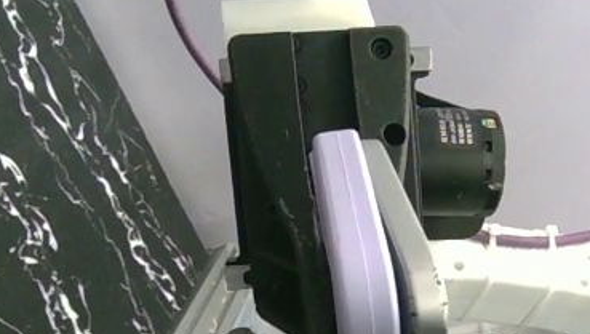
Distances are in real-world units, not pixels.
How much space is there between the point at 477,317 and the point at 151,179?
39.8cm

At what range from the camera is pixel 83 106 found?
0.65 m

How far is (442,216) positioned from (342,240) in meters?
0.22

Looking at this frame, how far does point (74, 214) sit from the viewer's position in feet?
1.89

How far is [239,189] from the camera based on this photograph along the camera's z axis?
264mm

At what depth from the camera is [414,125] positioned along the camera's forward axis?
0.27m

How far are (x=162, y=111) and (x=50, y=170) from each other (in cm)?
20.4

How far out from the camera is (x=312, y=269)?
20.5cm

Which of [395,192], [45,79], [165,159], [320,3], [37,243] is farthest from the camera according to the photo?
[165,159]

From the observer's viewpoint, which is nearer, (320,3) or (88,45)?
(320,3)

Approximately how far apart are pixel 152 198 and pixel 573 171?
1.437 ft

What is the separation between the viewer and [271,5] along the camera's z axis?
0.27 m

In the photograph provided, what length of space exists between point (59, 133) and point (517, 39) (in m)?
0.43

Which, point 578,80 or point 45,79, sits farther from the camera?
point 578,80

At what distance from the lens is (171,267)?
693 mm

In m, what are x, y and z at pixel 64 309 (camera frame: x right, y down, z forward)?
(-0.168, 0.106, 0.520)

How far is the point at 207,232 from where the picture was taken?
0.80 meters

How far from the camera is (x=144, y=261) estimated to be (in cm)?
65.0

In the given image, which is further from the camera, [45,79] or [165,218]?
[165,218]

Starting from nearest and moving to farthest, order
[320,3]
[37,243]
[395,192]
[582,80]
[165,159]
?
[395,192] < [320,3] < [37,243] < [582,80] < [165,159]

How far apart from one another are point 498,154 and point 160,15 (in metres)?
0.48

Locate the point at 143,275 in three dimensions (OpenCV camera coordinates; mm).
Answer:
(-135, 100, 637)

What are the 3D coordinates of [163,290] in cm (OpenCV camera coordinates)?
(-12.2, 11.7, 65.9)
